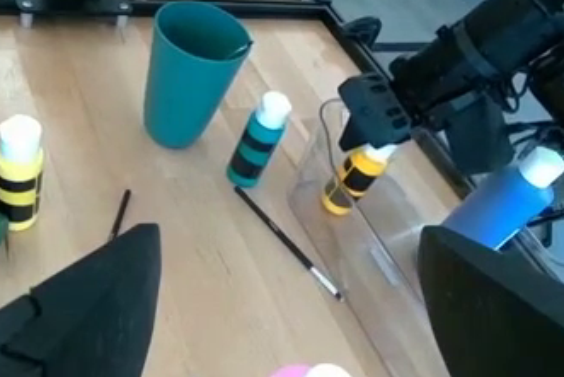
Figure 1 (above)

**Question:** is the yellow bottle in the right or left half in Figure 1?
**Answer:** Left

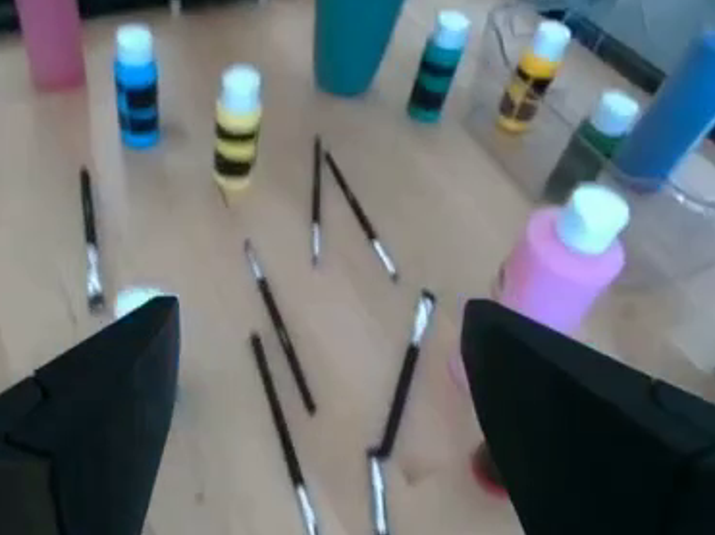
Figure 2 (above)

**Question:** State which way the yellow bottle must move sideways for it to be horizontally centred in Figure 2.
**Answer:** Left

